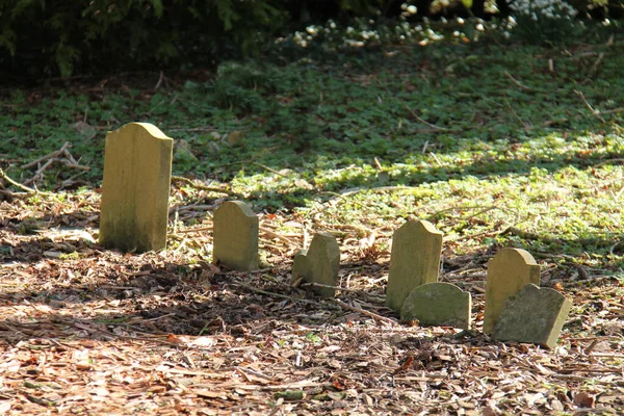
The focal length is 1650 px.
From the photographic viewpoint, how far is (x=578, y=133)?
1725cm

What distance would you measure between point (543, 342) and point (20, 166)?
8360mm

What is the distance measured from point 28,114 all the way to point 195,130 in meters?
1.90

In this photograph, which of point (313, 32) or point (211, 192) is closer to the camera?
point (211, 192)

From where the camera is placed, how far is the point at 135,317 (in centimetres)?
852

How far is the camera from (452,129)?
17.4 metres

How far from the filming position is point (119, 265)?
10.3m

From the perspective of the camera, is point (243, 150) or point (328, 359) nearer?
point (328, 359)

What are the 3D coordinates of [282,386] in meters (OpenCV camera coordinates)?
(-0.12, 0.72, 6.64)

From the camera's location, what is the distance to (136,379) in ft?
22.1

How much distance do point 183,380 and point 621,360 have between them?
195 centimetres

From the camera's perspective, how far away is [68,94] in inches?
732

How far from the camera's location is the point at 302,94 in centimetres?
1881

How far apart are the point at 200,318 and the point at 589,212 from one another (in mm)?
5027

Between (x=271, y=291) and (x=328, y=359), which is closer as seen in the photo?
(x=328, y=359)

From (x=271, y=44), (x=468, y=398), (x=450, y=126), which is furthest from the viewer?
(x=271, y=44)

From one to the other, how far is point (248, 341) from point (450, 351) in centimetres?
104

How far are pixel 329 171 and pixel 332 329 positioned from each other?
6.99 m

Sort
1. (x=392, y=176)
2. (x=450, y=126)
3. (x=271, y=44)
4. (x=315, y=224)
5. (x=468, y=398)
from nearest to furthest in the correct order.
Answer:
(x=468, y=398), (x=315, y=224), (x=392, y=176), (x=450, y=126), (x=271, y=44)

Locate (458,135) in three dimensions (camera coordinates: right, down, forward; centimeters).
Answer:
(151, -75, 1708)

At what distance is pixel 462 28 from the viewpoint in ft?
77.7

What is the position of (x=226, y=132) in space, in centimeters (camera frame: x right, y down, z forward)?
(-88, -78, 1698)

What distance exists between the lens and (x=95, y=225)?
12.4 meters
